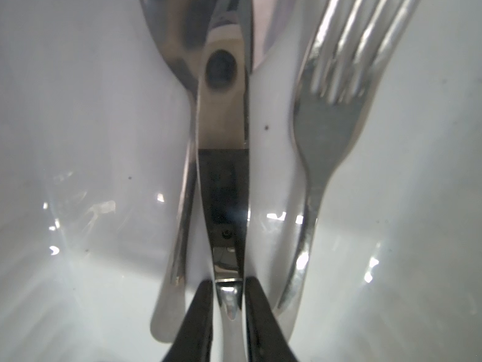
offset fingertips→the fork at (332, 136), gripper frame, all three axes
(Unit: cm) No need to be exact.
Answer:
right by 4 cm, up by 7 cm, forward by 0 cm
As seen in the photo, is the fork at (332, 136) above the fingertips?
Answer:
yes
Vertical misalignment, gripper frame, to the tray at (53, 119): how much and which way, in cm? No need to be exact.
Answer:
up by 7 cm
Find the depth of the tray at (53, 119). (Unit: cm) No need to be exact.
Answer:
approx. 6 cm
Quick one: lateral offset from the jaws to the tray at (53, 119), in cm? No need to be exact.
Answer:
left by 5 cm
